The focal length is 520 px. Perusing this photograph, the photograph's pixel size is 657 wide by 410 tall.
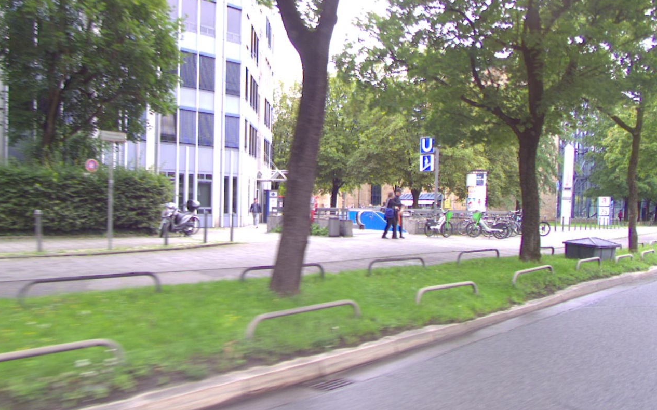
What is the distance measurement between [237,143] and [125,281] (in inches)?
908

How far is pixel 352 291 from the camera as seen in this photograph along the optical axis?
8.26 metres

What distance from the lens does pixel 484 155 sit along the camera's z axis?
136 feet

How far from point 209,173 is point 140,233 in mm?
12379

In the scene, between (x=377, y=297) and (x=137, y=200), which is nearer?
(x=377, y=297)

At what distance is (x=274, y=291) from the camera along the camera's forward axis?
730 centimetres

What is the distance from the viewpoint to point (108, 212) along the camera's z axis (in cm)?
1623

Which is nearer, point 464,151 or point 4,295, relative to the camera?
point 4,295

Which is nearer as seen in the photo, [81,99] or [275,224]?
[81,99]

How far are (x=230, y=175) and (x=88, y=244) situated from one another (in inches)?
712

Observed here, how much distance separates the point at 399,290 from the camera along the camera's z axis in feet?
28.0

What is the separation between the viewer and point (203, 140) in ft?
94.3

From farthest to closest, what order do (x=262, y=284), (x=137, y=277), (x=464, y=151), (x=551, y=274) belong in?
(x=464, y=151)
(x=551, y=274)
(x=137, y=277)
(x=262, y=284)

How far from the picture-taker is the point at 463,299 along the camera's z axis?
8170 millimetres

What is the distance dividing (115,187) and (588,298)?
13.4 metres

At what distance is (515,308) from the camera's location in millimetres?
8649

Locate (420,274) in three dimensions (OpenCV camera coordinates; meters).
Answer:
(1.83, 1.36, 10.75)

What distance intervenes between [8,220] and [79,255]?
235 inches

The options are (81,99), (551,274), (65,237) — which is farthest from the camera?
(81,99)

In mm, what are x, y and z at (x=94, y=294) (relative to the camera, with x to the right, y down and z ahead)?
(-3083, 1135, 6469)

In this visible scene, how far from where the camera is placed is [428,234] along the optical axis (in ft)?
71.3

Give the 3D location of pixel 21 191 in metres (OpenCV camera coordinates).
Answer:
(-9.18, -0.40, 14.40)

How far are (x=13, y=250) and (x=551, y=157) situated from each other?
188 feet
